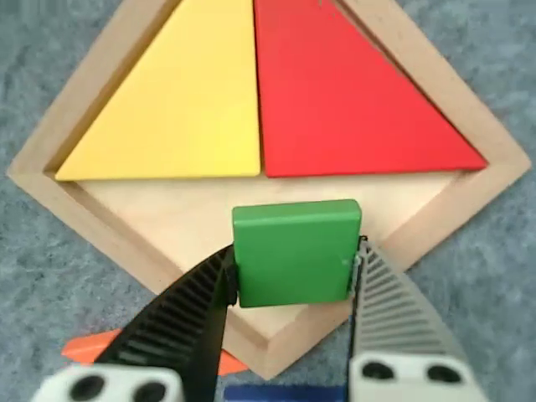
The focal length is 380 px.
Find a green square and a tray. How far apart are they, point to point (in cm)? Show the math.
Green square: pixel (296, 250), depth ≈ 11.4 cm
Tray: pixel (33, 175), depth ≈ 12.6 cm
Difference in the image plane ≈ 9.0 cm
Depth difference = 12.6 − 11.4 = 1.2 cm
Distance = √(difference in the image plane² + depth difference²) = √(9.0² + 1.2²) = 9.1 cm
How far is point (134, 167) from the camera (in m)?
0.122
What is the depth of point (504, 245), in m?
0.134
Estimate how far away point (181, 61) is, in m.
0.111
